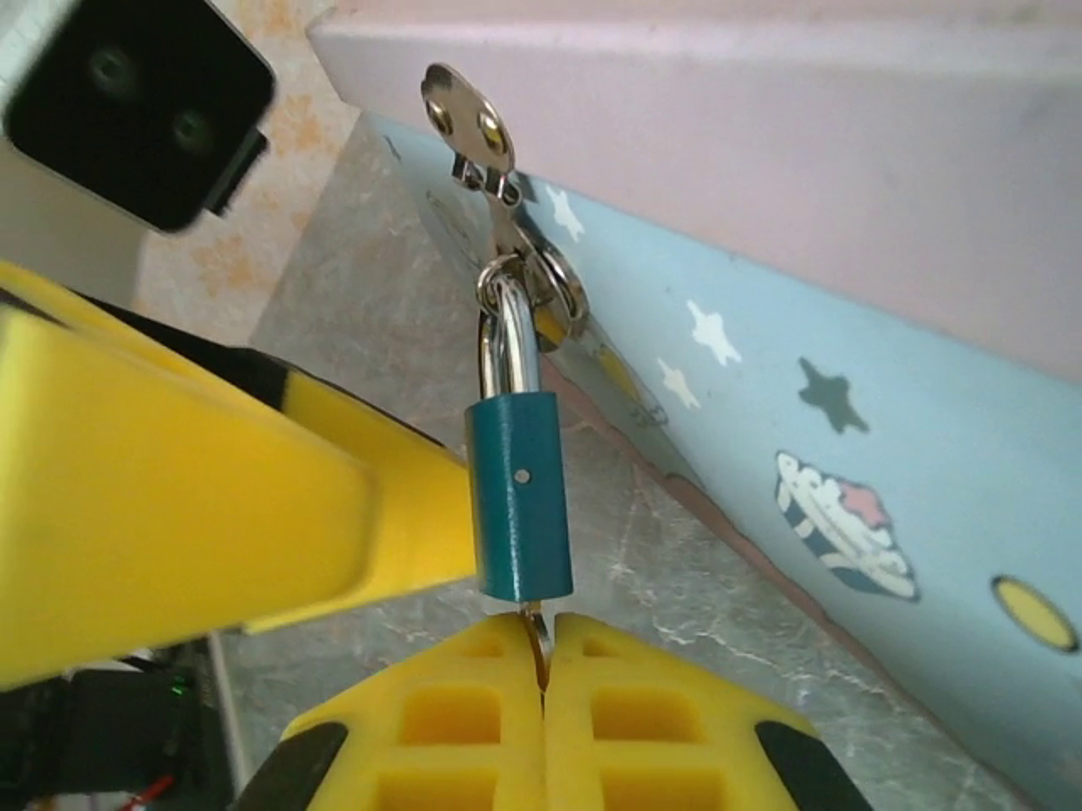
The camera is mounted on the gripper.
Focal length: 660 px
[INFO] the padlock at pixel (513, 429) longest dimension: 4 cm
